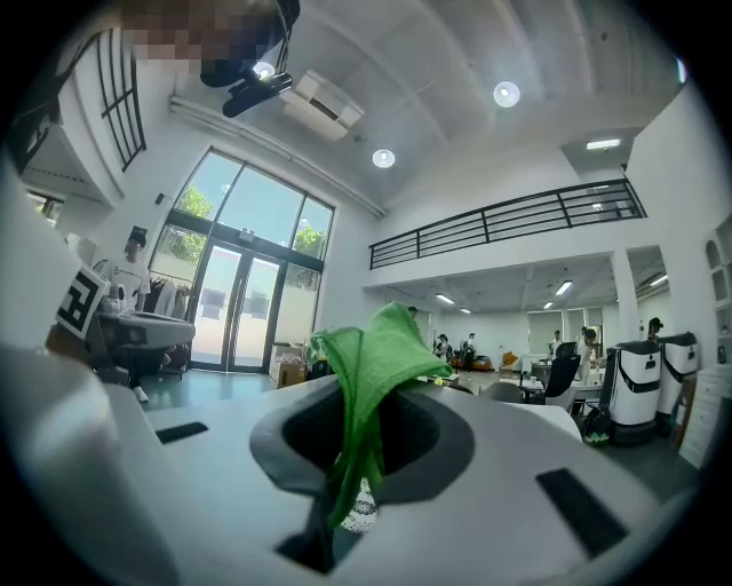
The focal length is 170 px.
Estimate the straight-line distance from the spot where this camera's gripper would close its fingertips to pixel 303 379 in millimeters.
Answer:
3189

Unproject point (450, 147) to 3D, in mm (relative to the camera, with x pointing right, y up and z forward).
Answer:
(2182, 3635, 3363)

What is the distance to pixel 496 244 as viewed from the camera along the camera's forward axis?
2.393 m

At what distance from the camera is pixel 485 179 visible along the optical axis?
2.812 m

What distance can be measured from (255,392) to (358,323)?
9.202 feet

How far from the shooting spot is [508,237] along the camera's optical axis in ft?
7.693

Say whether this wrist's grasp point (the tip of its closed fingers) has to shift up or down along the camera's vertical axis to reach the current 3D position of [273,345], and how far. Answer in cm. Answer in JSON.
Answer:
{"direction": "down", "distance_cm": 103.6}

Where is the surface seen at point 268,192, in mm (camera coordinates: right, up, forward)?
(-2171, 2197, 3300)

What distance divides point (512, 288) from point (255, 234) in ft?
20.335

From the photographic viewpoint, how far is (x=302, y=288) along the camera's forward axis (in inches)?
147.74

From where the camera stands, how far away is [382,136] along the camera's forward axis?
11.325 feet

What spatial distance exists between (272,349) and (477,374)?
649.0 centimetres

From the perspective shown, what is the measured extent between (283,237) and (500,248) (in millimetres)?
4205

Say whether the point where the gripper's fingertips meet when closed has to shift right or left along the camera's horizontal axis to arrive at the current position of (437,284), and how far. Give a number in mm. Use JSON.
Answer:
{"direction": "right", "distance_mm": 1932}

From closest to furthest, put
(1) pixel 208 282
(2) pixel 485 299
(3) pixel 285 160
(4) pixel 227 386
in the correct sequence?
(4) pixel 227 386, (1) pixel 208 282, (3) pixel 285 160, (2) pixel 485 299

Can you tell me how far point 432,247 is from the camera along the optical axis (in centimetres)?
348.3

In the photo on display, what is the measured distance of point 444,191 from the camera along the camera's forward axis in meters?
3.526

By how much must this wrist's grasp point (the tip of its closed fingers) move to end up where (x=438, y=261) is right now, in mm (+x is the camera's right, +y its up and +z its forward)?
(1442, 601, 3038)

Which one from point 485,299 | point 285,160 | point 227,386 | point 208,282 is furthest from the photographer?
point 485,299

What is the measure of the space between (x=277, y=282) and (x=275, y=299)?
361 millimetres

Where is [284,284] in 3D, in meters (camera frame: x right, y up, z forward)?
(-1.704, 0.117, 3.470)

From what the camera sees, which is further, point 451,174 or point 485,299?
point 485,299

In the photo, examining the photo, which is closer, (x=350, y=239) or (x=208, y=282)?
(x=208, y=282)

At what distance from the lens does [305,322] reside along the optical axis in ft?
12.235

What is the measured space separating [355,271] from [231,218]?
10.111 ft

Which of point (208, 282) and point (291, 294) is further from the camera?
point (291, 294)

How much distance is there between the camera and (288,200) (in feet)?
11.933
